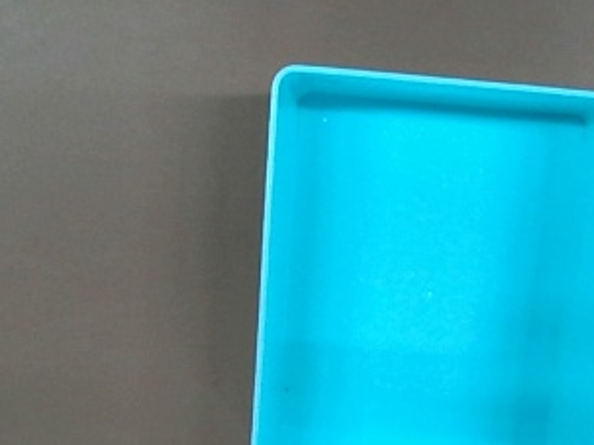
[request] Guess how far the spot at pixel [240, 195] is from the lens. Roughly is fine.
[reply] Close to 23 inches.
[request] How far is the spot at pixel [502, 387] from where the picture was taken? Roughly is fine.
[reply] Approximately 23 inches.
[request] Would the spot at pixel [146, 216] be more than 60 inches from the camera in this shot?
[reply] No.
[request] How much distance lies between the spot at pixel [416, 100] and the spot at pixel [365, 279], point to point? Roughly is fine.
[reply] They're about 6 inches apart.
[request] What's the spatial distance between the spot at pixel [146, 216] and the spot at pixel [396, 93]? Roughly is fine.
[reply] 8 inches
[request] How far does the camera sit from the spot at pixel [365, 279]? Roughly is fine.
[reply] I'd say 23 inches.
